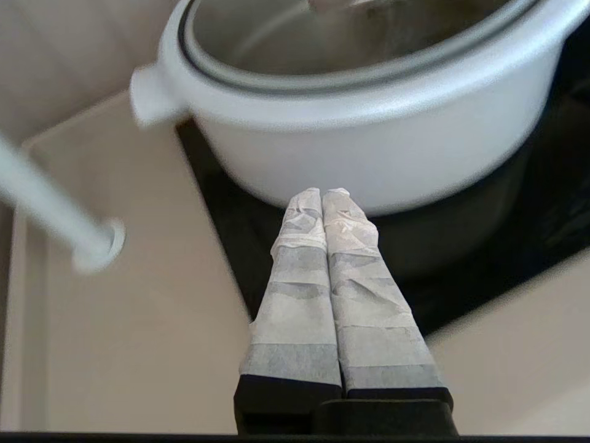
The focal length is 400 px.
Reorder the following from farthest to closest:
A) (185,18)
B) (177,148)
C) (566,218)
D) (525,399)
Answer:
(177,148) > (185,18) > (566,218) > (525,399)

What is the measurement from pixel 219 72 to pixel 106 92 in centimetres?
31.1

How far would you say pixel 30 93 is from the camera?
481mm

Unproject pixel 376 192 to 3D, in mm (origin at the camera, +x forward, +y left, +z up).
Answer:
(297, -60, 22)

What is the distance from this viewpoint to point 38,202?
0.314m

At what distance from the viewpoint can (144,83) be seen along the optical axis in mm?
349

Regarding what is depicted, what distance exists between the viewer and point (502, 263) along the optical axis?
27.9 cm

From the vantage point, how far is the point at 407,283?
287 millimetres

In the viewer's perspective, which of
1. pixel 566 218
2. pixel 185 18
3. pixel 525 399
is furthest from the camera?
pixel 185 18

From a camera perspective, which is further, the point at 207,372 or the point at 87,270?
the point at 87,270

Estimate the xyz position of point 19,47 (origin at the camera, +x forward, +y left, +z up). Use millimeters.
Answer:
(441, 310, 196)

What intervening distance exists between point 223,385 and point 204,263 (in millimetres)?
105

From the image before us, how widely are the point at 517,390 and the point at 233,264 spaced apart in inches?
8.53

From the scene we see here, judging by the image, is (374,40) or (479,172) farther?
(374,40)

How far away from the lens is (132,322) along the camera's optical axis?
1.070ft

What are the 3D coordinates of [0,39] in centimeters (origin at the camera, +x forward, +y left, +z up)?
(42.8, 32.2, 19.9)

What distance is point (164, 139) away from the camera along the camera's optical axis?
17.83 inches

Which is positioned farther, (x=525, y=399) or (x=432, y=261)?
(x=432, y=261)

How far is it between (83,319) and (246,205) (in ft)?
0.568

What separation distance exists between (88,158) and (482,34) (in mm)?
434

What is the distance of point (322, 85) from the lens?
0.804 feet

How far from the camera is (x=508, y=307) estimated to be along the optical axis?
264 mm

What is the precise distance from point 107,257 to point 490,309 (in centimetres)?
32.5
